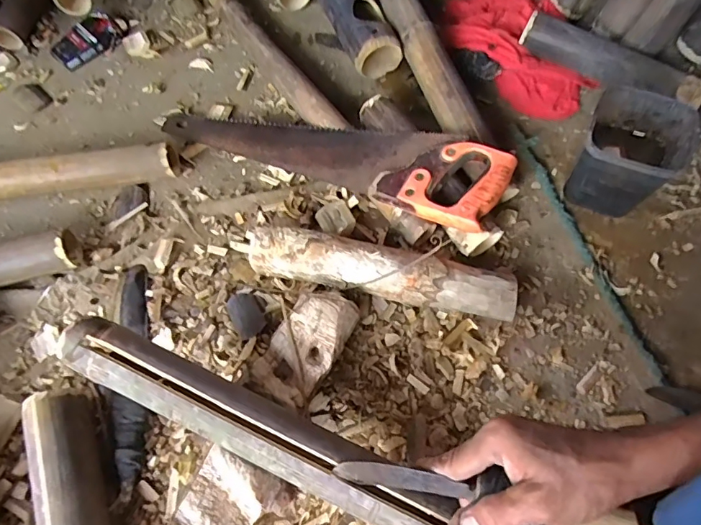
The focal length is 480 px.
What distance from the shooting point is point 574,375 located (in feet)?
1.818

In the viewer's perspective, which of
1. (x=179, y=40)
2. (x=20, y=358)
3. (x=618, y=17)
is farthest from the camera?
(x=179, y=40)

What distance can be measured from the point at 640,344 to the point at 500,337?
0.163 meters

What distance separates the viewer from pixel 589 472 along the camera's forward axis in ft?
1.089

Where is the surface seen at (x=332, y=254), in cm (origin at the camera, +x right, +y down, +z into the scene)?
(-2.1, -0.9, 55.9)

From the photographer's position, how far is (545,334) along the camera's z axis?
1.891ft

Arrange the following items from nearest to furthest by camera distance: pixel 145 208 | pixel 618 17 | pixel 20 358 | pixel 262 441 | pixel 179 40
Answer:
pixel 262 441 < pixel 20 358 < pixel 145 208 < pixel 618 17 < pixel 179 40

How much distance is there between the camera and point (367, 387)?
0.545 metres

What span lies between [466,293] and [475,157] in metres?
0.176

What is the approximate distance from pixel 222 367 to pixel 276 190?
246mm

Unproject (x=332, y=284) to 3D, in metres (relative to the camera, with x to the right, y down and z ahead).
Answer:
(-0.021, 0.026, 0.571)

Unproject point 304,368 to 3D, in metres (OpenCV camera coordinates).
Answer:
(-0.050, 0.114, 0.515)

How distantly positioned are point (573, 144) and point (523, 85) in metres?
0.118

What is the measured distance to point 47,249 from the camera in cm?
58.8

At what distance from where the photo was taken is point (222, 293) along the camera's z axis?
0.597 m

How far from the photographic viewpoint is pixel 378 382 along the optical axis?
0.549 m

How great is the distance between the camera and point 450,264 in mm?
561

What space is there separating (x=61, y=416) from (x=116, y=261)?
0.207 m

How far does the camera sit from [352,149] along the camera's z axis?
0.642m

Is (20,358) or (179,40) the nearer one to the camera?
(20,358)

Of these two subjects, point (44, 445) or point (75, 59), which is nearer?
point (44, 445)

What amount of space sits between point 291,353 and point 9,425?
0.327 m

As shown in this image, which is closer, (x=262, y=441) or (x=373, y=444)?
(x=262, y=441)
